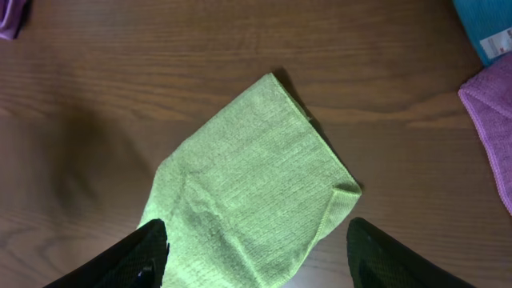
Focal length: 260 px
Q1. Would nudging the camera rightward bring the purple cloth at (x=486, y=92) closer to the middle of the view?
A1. Yes.

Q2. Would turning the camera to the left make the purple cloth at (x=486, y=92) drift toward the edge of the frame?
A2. Yes.

